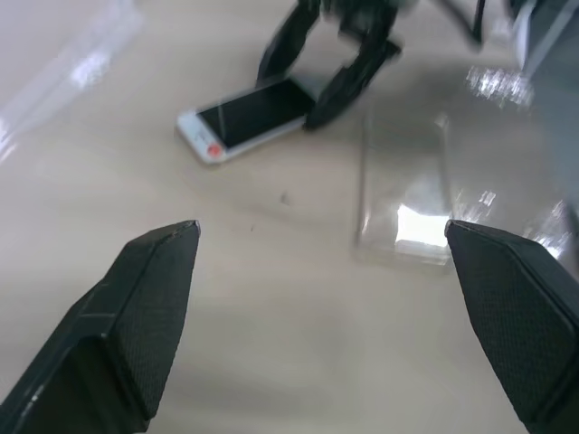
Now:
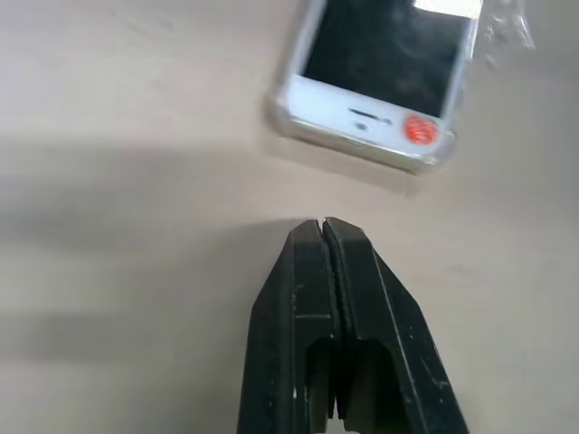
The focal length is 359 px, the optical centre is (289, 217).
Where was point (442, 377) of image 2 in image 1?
on the gripper
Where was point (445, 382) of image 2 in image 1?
on the gripper
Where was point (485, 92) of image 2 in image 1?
[454, 284]
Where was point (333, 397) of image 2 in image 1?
on the gripper
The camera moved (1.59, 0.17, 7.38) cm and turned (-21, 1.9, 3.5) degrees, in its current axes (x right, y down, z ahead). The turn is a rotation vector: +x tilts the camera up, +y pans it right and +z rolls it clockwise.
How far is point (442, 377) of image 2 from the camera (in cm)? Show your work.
Match in image 1: it moves with the camera, so can't triangulate
Estimated depth ≈ 5.4 cm
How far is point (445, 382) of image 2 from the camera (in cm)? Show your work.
Match in image 1: it moves with the camera, so can't triangulate
Estimated depth ≈ 5.4 cm
